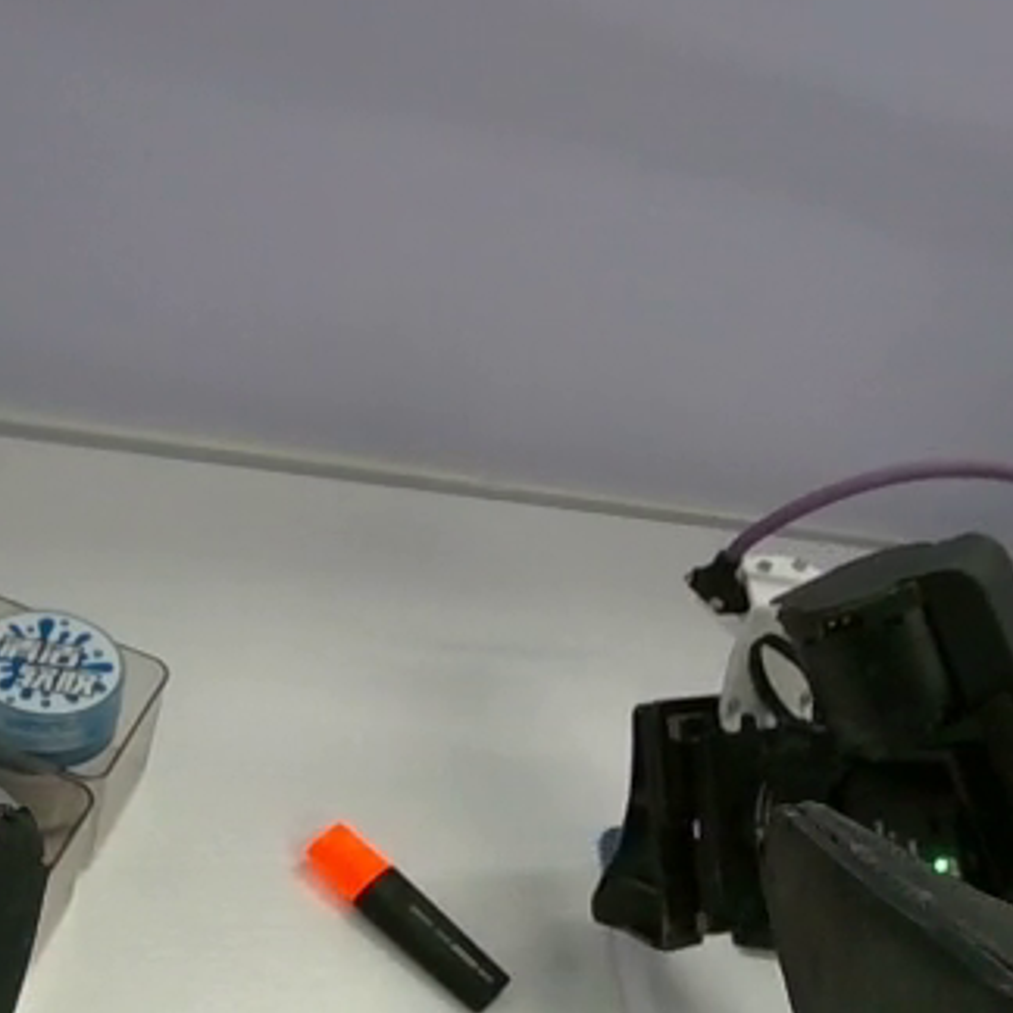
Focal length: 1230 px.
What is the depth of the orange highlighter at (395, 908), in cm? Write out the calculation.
Physical size: about 10.5 cm
Endpoints: (317, 838), (493, 997)
Size in pixels = sqrt((493 - 317)^2 + (997 - 838)^2) = 237 px
Distance from the camera = focal length * physical size / size in pixels = 1230 * 10.5 / 237 = 54.5 cm
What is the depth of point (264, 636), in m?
0.651
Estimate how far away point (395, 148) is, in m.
0.679
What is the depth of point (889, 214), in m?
0.778
